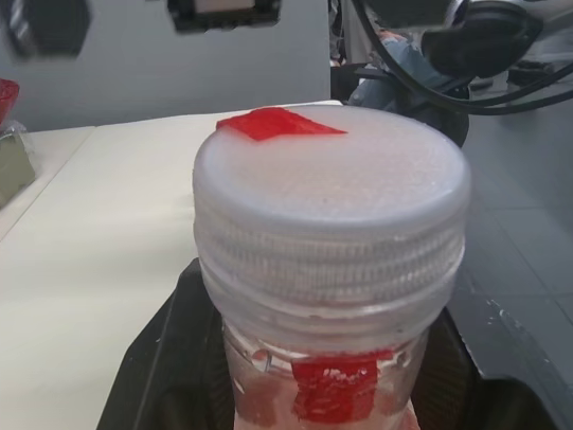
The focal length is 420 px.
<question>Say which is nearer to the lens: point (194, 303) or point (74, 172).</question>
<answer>Point (194, 303) is the nearer one.</answer>
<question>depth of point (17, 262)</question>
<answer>14 in from the camera.</answer>
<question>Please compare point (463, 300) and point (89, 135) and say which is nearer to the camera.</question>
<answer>Point (463, 300), it seems.</answer>
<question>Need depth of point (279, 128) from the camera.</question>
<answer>Close to 3 in.</answer>
